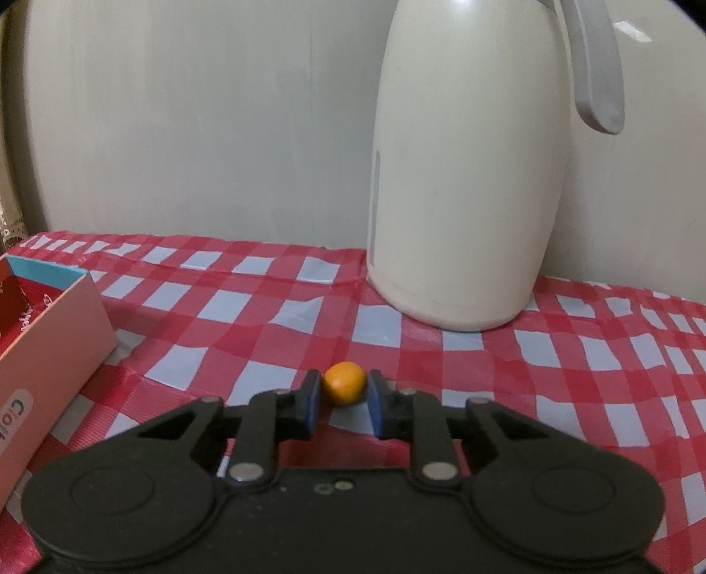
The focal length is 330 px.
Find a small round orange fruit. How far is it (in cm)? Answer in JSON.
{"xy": [344, 381], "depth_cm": 15.3}
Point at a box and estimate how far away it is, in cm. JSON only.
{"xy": [69, 355], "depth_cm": 14.0}
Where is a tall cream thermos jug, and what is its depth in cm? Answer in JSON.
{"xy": [474, 96], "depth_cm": 12.7}
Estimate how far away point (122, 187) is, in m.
0.36
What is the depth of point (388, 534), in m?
0.04
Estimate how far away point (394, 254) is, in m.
0.20
